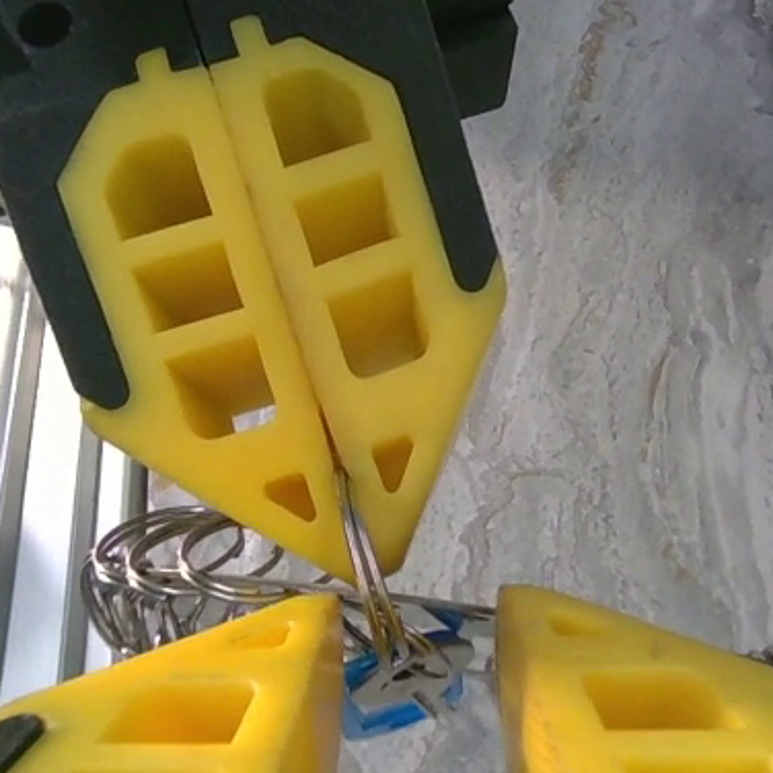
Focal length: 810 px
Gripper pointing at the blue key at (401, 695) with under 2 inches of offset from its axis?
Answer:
Yes
